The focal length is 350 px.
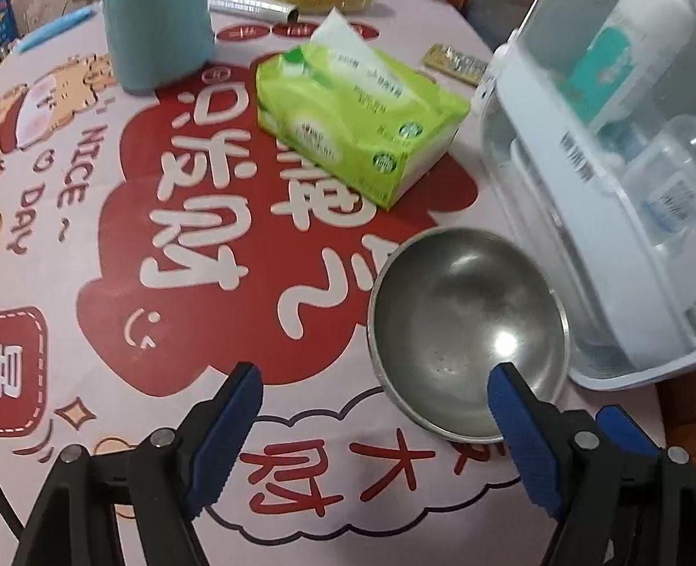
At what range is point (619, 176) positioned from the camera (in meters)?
0.129

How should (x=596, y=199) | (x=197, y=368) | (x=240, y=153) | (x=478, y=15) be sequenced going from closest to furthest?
(x=596, y=199) → (x=197, y=368) → (x=240, y=153) → (x=478, y=15)

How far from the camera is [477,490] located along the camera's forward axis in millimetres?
173

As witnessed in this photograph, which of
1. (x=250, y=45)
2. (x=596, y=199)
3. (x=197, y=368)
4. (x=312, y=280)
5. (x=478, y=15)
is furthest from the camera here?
(x=478, y=15)

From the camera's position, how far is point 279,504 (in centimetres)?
16.0

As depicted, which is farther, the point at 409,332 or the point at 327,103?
the point at 327,103

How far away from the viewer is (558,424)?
7.6 centimetres

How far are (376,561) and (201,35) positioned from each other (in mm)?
433

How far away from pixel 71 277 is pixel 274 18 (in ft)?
1.174

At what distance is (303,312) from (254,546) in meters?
0.142

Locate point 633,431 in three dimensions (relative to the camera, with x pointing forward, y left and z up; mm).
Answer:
(123, -144, -78)

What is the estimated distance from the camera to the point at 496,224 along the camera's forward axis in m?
0.252

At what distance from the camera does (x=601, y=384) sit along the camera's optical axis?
167mm

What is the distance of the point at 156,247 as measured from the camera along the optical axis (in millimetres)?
209

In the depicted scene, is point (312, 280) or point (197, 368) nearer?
point (197, 368)

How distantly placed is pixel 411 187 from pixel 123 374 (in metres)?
0.237

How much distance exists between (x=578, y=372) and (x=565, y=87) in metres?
0.195

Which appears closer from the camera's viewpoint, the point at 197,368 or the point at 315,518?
the point at 315,518

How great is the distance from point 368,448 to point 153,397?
0.126 metres

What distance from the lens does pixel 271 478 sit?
0.166 meters

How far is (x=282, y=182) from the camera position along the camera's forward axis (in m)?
0.242

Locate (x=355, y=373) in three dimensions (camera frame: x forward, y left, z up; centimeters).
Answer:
(19.5, -0.4, -5.1)

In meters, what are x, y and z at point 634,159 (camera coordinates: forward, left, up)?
(0.137, -0.158, 0.069)
